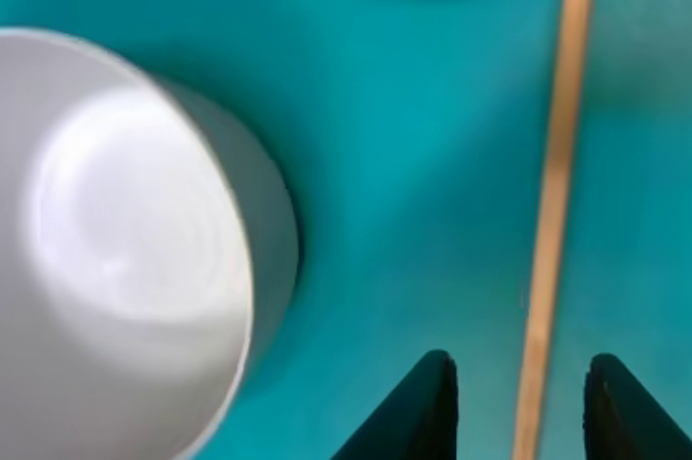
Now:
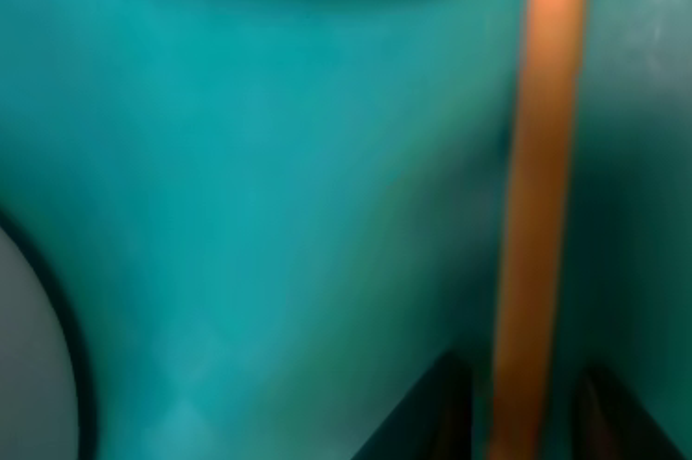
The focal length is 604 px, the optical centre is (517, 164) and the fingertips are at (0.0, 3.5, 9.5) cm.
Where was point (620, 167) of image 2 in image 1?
[613, 92]
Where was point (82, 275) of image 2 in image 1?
[295, 157]
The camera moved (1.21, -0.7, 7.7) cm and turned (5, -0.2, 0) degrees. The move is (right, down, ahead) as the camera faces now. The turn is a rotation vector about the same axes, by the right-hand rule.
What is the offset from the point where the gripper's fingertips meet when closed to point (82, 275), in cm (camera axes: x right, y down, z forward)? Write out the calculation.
Match in image 1: (295, 157)
Lens distortion: small
Corrected for the turn = (295, 157) rotated by (-5, 0.2, 0) degrees = (297, 210)
Shift in x = 297 - 82 = 215 px
Pixels from centre = 297 - 517 = -220 px
Depth = (focal length * move right - pixels from centre * move ahead) / shift = (604 * 1.21 - (-220) * 7.7) / 215 = (730.84 - (-1694)) / 215 = 2424.84 / 215 = 11.3 cm
Right of the camera = (x - centre x) * depth / focal length = (82 - 517) * 11.3 / 604 = -8.1 cm
Down from the camera = (y - centre y) * depth / focal length = (275 - 164) * 11.3 / 604 = 2.1 cm
Offset = (right, down, depth) - fingertips = (-8.1, 2.1, 11.3) - (0.0, 3.5, 9.5) = (-8.1, -1.4, 1.8) cm
Is that point where the fingertips would close? no
